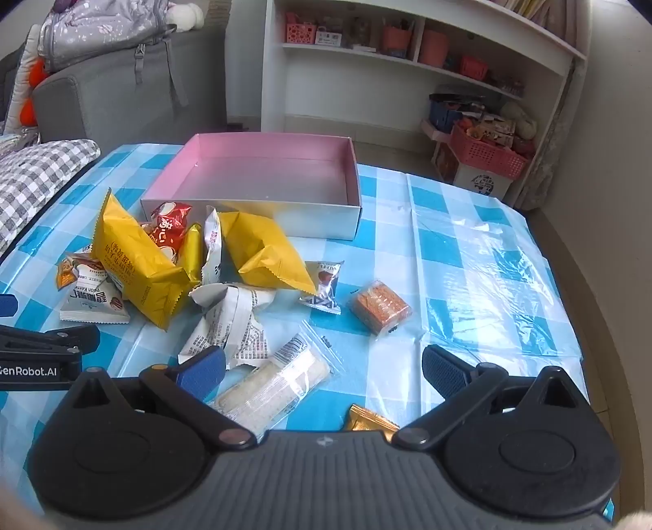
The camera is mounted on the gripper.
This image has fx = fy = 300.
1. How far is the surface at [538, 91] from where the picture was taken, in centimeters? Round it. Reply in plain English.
Measured from the camera, the surface at [538, 91] is 77 cm away.
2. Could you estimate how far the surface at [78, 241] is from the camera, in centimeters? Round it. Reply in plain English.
The range from the camera to the surface at [78, 241] is 31 cm.
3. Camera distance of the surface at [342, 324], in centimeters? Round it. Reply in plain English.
Looking through the camera, the surface at [342, 324] is about 27 cm away.
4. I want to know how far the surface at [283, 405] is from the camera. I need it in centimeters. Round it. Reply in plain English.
Looking through the camera, the surface at [283, 405] is about 19 cm away.
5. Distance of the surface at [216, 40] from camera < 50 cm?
No.
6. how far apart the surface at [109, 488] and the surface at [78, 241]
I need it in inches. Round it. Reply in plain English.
In the real scene, the surface at [109, 488] and the surface at [78, 241] are separated by 16 in, point to point.
